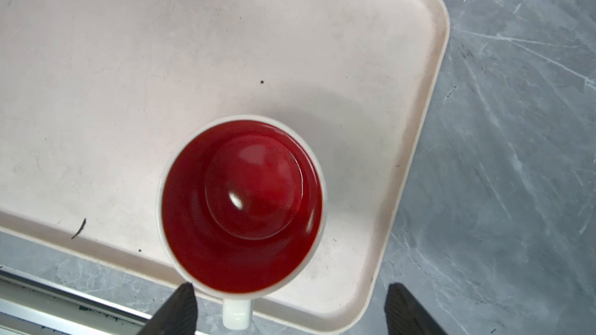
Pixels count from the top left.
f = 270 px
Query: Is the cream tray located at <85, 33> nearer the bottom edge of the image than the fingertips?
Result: No.
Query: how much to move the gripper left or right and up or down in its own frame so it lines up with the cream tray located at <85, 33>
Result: It's 16.5 centimeters to the left and 6.6 centimeters up in the gripper's frame.
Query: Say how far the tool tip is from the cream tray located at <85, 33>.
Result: Close to 23.9 centimeters.
